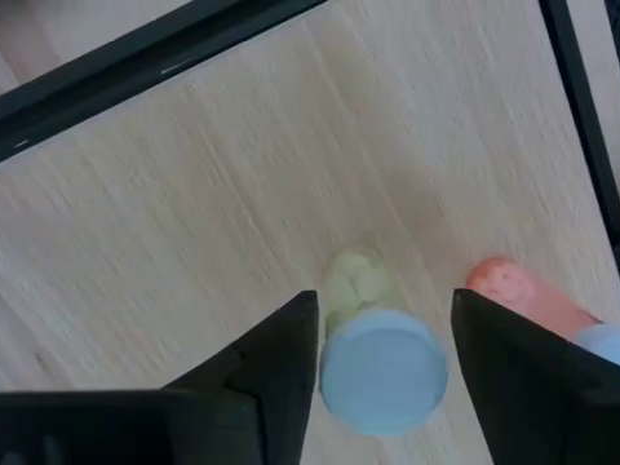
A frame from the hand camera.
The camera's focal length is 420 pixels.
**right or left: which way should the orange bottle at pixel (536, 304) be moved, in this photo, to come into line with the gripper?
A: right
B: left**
B

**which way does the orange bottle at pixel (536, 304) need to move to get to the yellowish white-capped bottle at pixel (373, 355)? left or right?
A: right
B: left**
B

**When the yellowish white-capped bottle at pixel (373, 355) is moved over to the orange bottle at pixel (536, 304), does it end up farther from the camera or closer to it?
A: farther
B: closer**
A

